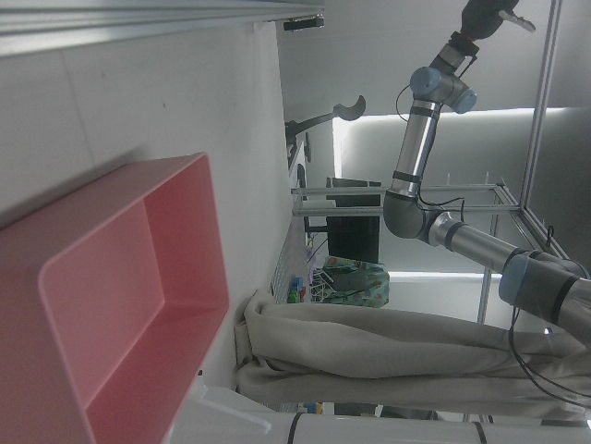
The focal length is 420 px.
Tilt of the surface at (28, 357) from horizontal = 86°
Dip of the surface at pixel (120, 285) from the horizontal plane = 0°
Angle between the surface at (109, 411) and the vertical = 3°
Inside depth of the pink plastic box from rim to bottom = 0.101 m
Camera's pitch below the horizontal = 9°
